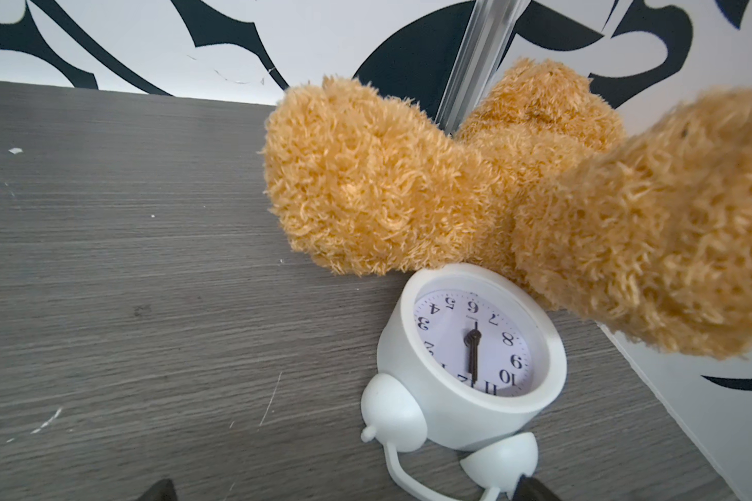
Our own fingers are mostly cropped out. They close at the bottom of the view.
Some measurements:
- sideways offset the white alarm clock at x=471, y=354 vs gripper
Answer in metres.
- Close to 0.062 m to the right.
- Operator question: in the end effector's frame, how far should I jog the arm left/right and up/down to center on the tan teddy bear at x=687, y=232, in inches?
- Move 3.6 in to the right and 2.4 in up.
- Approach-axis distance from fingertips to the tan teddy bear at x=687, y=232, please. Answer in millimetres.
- The tan teddy bear at x=687, y=232 is 26 mm ahead.
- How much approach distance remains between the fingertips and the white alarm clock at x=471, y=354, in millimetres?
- Close to 78 mm.
